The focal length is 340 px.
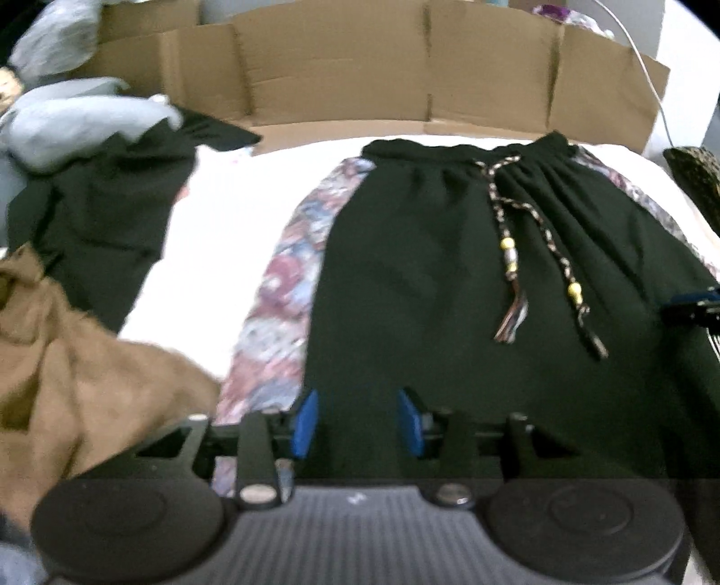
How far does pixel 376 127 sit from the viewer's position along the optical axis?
0.463 meters

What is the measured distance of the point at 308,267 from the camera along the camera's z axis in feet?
0.826

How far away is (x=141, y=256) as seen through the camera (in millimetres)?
252

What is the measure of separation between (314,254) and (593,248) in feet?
0.831

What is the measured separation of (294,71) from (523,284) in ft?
1.587

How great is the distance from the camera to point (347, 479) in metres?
0.180

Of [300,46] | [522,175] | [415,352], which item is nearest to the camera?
[415,352]

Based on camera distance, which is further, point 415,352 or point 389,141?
point 389,141

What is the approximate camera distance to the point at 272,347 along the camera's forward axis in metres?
0.213

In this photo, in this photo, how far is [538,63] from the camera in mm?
328

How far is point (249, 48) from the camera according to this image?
38.6 centimetres

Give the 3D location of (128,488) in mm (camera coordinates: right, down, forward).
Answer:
(-49, 37, 50)

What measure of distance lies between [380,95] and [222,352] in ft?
1.484

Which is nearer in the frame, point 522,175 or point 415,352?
point 415,352

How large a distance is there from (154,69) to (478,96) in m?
0.542

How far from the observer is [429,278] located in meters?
0.245

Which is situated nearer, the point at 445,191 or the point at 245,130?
the point at 445,191

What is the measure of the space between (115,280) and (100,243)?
42 mm

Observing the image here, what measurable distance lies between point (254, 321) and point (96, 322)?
0.540 ft

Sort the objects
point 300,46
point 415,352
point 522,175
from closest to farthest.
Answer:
1. point 415,352
2. point 522,175
3. point 300,46

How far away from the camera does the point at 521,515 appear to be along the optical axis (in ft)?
0.153

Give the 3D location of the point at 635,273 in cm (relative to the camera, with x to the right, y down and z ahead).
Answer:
(26.3, -4.0, 23.1)

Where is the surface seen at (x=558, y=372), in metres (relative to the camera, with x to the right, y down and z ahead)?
(0.143, 0.041, 0.203)
